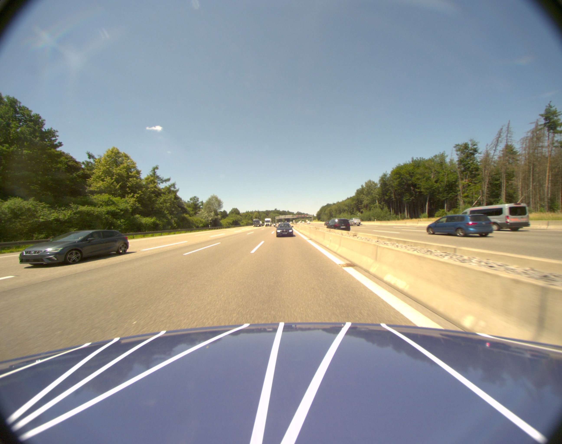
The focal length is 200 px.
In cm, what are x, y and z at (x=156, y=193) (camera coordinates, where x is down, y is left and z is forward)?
(-907, 3658, 5749)

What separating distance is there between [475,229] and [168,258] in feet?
61.6

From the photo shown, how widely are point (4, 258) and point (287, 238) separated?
62.9 feet

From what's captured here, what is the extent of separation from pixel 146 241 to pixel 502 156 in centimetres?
8182

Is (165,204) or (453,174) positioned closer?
(165,204)

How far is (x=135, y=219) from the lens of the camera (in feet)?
109

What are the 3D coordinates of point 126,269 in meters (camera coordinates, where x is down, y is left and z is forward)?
(1.79, 6.22, 7.90)

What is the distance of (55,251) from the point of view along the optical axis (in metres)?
8.21

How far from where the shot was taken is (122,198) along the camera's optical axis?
116ft

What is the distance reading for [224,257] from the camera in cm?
974

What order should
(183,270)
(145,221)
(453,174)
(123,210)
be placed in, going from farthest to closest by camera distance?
(453,174)
(145,221)
(123,210)
(183,270)

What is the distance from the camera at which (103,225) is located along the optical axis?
2714 centimetres

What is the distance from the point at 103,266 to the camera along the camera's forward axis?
8620 millimetres

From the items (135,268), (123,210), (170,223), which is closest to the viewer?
(135,268)

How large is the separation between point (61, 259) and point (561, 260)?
18780 mm

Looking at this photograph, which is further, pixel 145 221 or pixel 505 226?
pixel 145 221

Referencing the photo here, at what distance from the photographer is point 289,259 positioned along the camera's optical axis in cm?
870

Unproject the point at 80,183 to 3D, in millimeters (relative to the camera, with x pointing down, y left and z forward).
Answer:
(-7109, 35152, 34379)

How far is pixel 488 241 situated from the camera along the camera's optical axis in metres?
12.2

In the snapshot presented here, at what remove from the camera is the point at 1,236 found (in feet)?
57.7

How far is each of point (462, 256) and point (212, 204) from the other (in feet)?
215

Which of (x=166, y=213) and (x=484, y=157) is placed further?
(x=484, y=157)

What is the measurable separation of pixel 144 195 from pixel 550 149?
87.5 metres
